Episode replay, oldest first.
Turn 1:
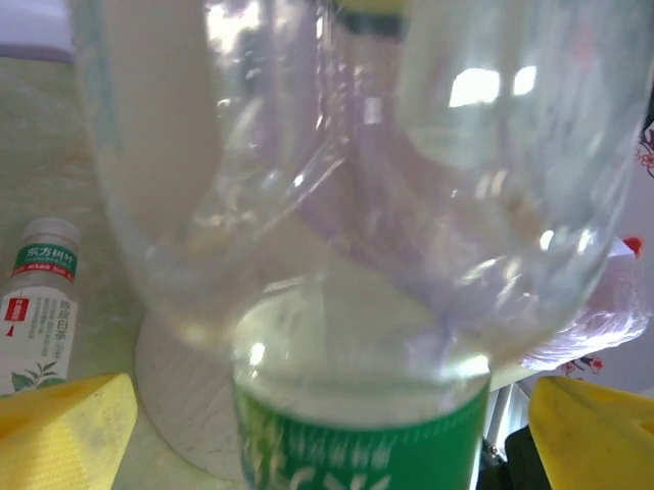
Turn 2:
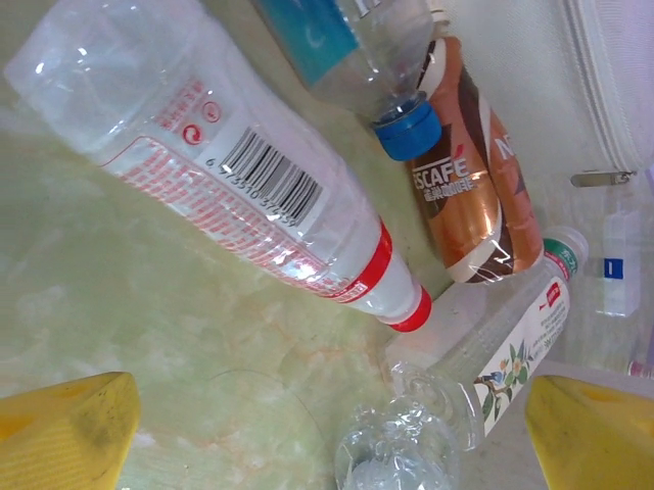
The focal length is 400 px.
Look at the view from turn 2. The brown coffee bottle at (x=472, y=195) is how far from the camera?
Approximately 21.5 centimeters.
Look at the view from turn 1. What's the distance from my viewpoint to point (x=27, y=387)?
About 23.9 centimeters from the camera.
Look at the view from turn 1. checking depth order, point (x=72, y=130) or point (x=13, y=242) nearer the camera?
Closer: point (x=13, y=242)
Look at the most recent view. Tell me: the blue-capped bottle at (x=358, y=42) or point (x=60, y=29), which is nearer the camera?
It looks like point (x=60, y=29) is nearer.
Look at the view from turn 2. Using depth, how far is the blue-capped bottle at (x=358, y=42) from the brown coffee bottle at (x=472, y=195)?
Close to 10.1 centimeters.
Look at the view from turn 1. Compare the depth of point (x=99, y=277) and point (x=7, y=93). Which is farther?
point (x=7, y=93)
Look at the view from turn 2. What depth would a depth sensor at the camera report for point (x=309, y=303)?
Maybe 20.7 centimeters.
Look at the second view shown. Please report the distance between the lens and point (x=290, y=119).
It's roughly 13.5 centimeters from the lens.
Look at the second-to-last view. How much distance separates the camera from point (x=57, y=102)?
Its depth is about 48.1 centimeters.
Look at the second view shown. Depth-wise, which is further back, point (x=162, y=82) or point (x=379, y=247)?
Looks like point (x=379, y=247).
